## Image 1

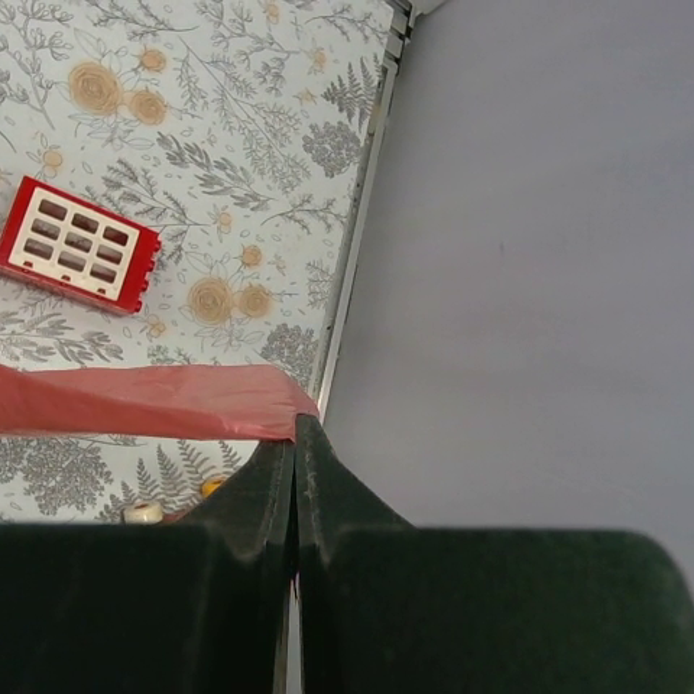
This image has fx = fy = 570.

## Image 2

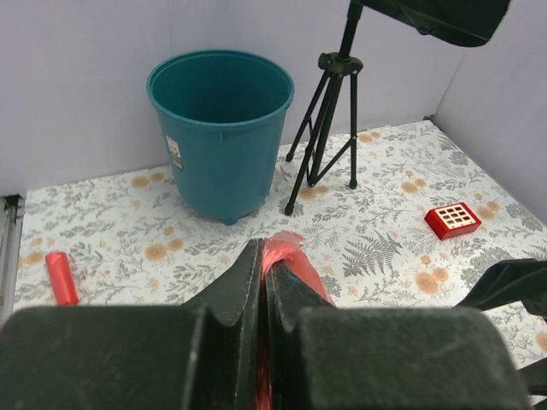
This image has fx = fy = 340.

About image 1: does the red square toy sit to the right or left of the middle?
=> left
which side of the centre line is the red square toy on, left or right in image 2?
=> right
